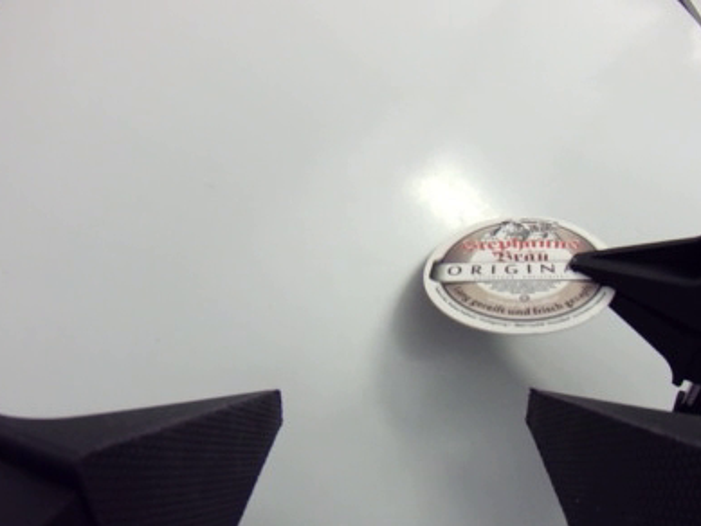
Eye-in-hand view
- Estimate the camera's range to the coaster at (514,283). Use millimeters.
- About 193 millimeters.
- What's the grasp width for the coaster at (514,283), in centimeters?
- Something like 8 centimeters.
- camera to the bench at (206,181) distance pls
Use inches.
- Roughly 8 inches from the viewpoint.
